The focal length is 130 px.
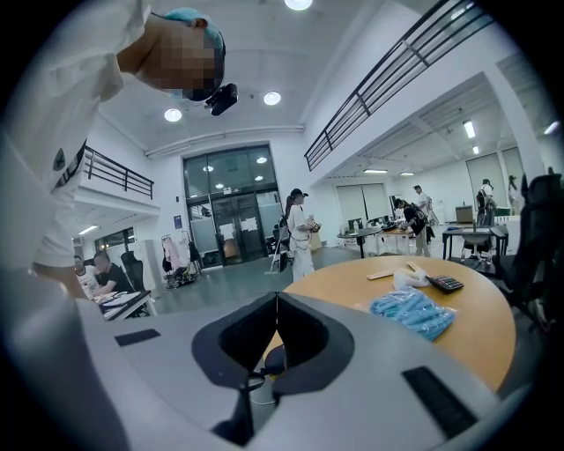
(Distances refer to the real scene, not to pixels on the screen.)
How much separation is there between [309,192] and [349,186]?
192.8cm

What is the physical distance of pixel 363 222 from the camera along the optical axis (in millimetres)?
5163

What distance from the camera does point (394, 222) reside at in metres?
2.701

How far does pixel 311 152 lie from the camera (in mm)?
4243

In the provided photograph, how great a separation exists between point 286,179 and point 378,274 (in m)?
4.404

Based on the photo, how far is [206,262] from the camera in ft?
14.212

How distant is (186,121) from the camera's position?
303.0 cm

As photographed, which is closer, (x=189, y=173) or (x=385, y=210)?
(x=189, y=173)

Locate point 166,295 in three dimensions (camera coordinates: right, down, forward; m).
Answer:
(-2.738, 1.651, 2.426)

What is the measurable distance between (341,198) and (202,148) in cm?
554.9

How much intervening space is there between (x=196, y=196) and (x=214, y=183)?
0.784 meters

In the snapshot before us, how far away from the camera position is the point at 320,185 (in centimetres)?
475.0

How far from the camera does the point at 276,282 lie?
2589 millimetres

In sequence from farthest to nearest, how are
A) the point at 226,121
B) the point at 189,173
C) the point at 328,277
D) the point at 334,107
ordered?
the point at 189,173 > the point at 226,121 > the point at 334,107 > the point at 328,277

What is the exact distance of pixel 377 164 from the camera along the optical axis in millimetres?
3564

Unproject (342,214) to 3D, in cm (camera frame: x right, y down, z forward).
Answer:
(243.1, -50.4, 492.9)

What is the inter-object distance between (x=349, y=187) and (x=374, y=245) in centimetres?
293.2

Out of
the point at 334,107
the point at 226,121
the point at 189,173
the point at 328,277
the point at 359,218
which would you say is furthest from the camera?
the point at 359,218

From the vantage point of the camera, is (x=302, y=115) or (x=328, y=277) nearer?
(x=328, y=277)

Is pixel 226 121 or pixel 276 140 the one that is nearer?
pixel 226 121

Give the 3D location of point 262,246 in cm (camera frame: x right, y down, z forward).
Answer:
(-62.9, 65.5, 454.6)

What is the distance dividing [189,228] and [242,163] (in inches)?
117.50

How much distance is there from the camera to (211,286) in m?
2.789
